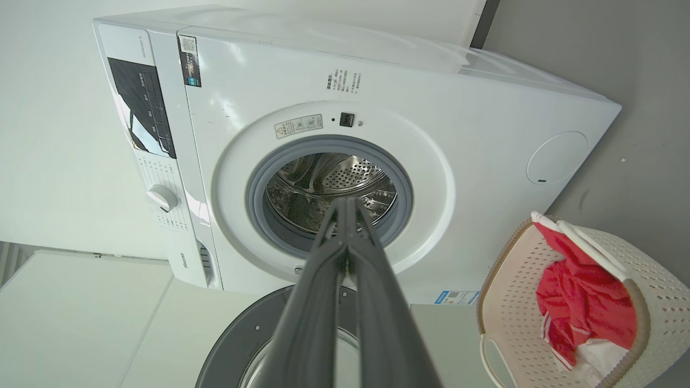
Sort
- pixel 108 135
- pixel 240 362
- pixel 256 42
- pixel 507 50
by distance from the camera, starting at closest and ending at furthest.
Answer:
pixel 256 42 < pixel 240 362 < pixel 507 50 < pixel 108 135

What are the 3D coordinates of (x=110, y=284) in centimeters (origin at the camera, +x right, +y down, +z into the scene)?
(-122.3, 49.2, 136.9)

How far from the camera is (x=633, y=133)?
0.43m

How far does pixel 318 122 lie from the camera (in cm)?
43.7

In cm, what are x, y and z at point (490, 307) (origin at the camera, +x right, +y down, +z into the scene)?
(31.4, 24.5, 55.3)

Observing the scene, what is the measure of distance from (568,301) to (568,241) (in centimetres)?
14.1

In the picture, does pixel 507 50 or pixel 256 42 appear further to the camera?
pixel 507 50

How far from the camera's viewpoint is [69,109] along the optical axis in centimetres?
103.2

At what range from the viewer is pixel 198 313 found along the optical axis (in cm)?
122.4

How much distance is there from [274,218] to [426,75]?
0.43 meters

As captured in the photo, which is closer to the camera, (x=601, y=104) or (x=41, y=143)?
(x=601, y=104)

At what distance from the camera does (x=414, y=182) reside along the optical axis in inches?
20.35

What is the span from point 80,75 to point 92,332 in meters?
1.07

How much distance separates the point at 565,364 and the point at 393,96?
57.4cm

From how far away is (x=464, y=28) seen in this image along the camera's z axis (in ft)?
2.79

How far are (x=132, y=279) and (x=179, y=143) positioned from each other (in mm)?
1426

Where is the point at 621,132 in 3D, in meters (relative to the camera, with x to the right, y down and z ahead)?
(0.493, -0.105, 0.445)

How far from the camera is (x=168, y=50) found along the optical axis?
354 mm

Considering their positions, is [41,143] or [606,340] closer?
[606,340]

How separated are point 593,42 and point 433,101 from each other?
0.41 metres

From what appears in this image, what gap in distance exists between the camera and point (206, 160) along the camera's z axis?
461 mm

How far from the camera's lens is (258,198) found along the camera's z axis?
52.9cm

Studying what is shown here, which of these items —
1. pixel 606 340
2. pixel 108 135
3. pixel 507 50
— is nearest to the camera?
pixel 606 340
